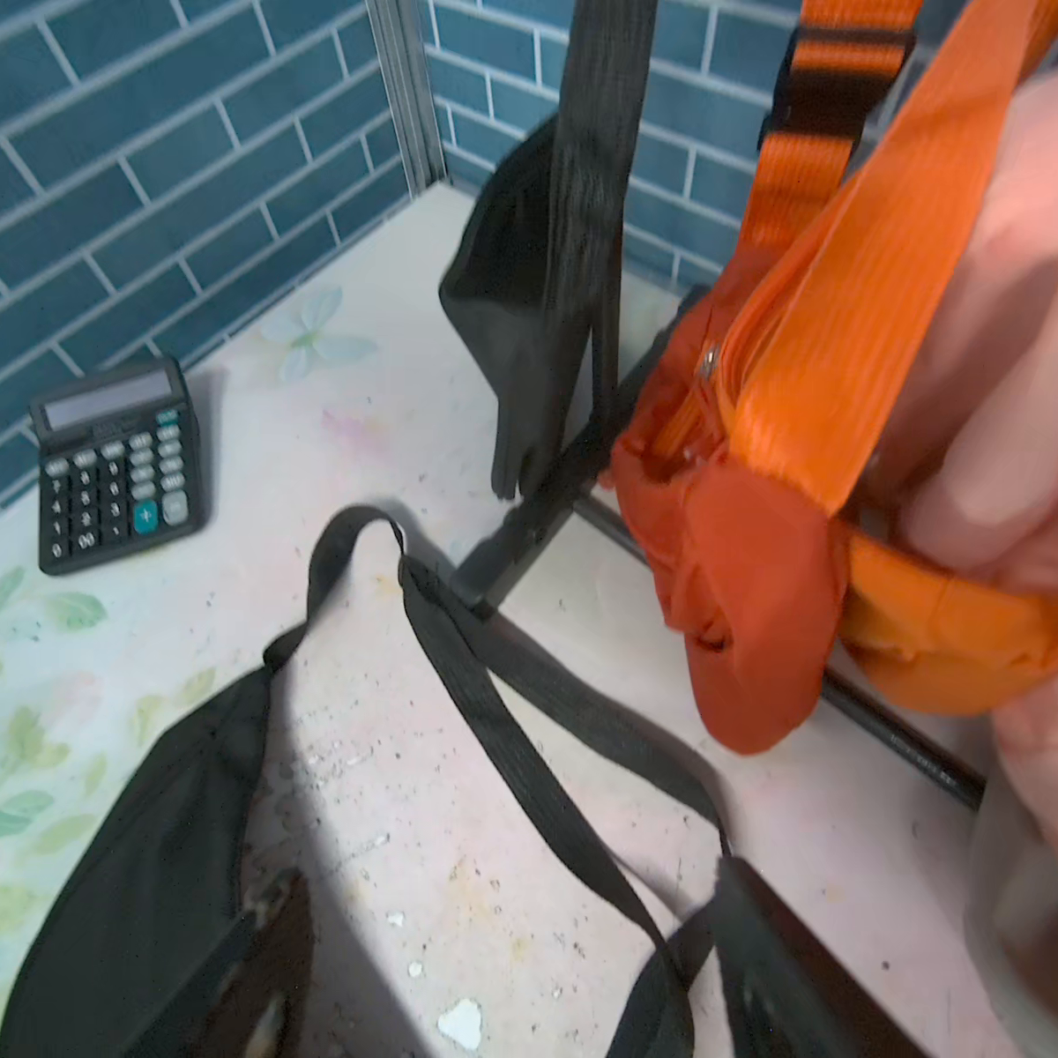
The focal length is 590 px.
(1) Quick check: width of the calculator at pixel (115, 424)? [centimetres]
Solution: Roughly 11.9 centimetres.
